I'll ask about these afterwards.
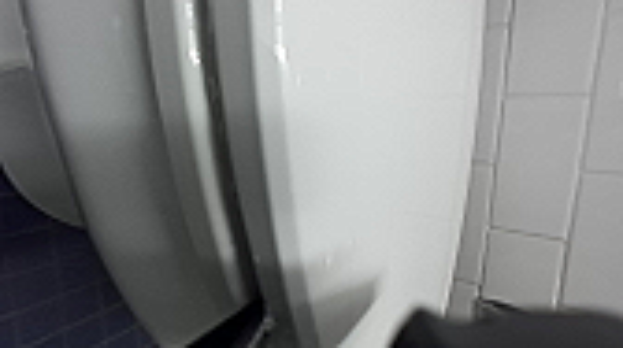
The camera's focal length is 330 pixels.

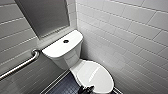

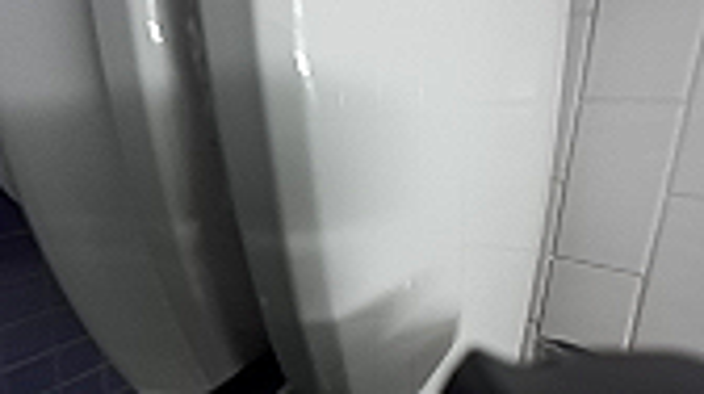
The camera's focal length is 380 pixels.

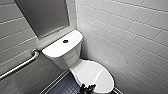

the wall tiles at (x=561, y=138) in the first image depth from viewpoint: 39.7 centimeters.
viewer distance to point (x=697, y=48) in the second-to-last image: 34.1 centimeters.
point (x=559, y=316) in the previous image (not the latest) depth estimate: 44.5 centimeters.
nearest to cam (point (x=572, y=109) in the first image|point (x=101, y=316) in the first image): Point (x=572, y=109) in the first image.
